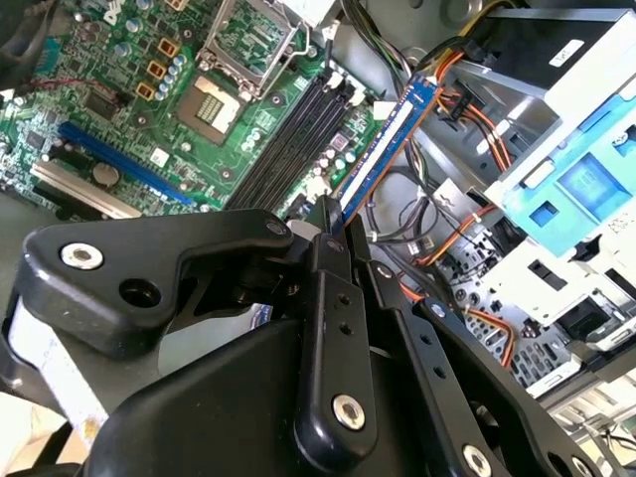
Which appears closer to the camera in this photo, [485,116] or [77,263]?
[77,263]

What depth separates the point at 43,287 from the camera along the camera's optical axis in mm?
64

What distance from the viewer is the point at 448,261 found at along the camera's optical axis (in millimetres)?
393

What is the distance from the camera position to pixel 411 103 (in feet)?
0.457

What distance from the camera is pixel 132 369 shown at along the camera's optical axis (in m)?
0.068

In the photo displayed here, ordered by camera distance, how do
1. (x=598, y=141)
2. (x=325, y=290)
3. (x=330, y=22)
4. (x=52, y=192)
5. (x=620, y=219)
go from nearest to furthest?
(x=325, y=290) → (x=598, y=141) → (x=620, y=219) → (x=330, y=22) → (x=52, y=192)

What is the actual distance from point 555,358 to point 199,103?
1.014ft

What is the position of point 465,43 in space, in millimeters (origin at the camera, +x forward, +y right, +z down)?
(231, 88, -116)

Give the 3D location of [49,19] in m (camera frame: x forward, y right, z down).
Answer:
(0.225, -0.154, -0.126)

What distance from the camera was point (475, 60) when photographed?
0.237m

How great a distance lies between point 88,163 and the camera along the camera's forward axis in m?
0.319

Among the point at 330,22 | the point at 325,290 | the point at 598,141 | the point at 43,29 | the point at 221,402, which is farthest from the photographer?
the point at 330,22

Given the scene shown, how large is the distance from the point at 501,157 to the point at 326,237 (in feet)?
0.826

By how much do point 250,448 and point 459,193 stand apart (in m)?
0.275

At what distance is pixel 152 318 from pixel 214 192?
0.280 m

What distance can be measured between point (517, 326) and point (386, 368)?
25.0cm

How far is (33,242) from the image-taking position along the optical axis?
0.067m

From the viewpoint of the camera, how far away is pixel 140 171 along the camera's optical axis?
1.061 ft

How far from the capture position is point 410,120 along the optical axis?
140 mm

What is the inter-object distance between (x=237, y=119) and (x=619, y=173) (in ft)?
0.807

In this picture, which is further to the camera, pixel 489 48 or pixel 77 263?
pixel 489 48

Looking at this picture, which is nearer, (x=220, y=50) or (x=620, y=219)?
(x=620, y=219)

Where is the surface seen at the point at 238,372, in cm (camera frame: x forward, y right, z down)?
(6.9, -1.4, 2.4)
